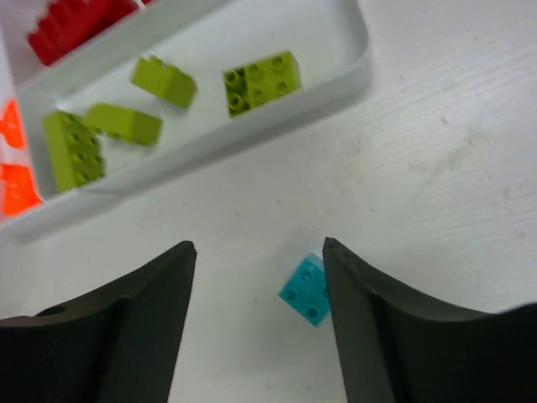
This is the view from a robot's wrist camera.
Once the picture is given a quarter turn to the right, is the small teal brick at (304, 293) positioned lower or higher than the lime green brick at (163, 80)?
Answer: Lower
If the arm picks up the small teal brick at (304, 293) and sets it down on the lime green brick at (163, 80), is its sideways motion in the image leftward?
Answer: Yes
